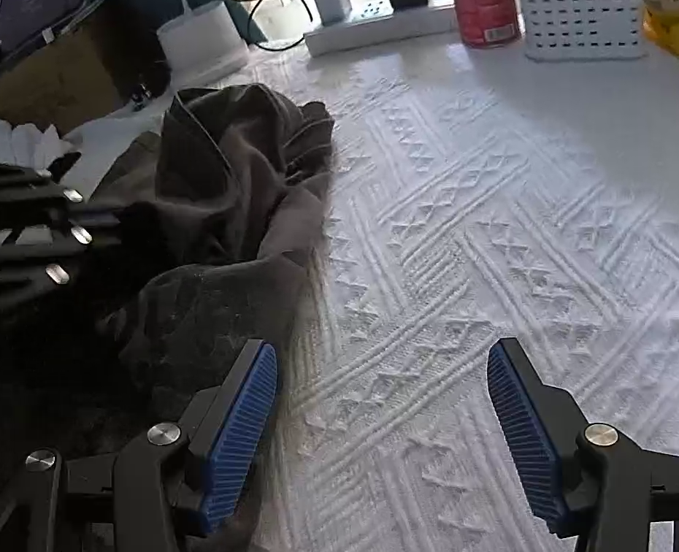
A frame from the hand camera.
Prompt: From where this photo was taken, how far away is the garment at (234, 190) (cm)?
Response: The camera is 21.2 cm from the garment at (234, 190).

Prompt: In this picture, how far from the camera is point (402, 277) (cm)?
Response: The camera is 20.5 cm from point (402, 277).

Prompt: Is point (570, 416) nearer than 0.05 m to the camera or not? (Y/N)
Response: N

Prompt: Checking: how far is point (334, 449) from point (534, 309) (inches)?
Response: Around 3.8 in, point to point.

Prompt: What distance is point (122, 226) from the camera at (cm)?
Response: Maybe 19.5 cm.

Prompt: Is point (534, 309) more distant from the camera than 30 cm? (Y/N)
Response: N

